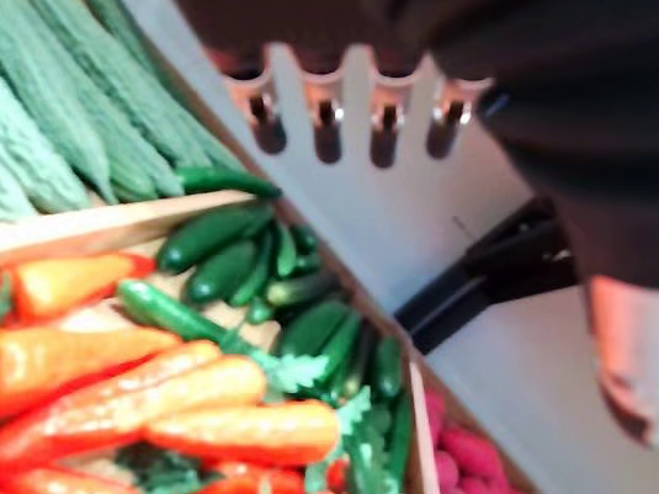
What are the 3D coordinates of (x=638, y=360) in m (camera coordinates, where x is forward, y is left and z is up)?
(0.094, -0.084, -0.031)

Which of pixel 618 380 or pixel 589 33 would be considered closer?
pixel 589 33

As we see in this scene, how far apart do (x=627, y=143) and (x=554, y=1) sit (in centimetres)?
2.6

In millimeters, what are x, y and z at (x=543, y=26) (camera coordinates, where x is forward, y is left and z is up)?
(51, -31, 32)

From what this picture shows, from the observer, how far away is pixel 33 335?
0.14 meters

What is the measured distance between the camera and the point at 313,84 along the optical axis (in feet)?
0.43

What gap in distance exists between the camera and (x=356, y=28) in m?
0.07

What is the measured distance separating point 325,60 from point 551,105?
3.07 inches

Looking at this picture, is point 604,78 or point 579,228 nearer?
point 604,78

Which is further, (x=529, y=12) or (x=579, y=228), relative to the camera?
(x=579, y=228)

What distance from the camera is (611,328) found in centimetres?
9.2

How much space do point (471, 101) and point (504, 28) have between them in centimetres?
7.6

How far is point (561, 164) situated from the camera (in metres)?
0.07

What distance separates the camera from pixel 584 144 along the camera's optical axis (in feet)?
0.20

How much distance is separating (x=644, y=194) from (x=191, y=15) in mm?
93

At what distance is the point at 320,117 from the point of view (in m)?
0.15

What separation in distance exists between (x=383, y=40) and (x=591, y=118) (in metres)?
0.04

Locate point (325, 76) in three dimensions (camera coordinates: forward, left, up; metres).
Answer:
(0.127, 0.001, 0.058)

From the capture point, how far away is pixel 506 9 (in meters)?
0.05

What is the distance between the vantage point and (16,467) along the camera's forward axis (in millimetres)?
117
